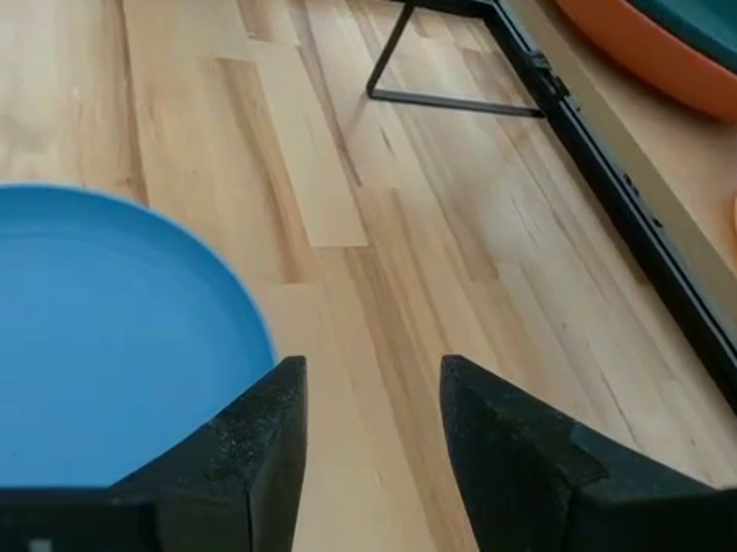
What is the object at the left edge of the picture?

It is a round blue plate.

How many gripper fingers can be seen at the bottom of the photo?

Two fingers.

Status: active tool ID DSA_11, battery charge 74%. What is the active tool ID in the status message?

The active tool ID is DSA_11.

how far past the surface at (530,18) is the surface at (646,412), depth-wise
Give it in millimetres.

80

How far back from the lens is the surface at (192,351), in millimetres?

252

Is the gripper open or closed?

The gripper is open.

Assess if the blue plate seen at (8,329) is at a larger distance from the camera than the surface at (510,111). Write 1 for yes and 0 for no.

0

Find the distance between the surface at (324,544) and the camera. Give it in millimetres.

232

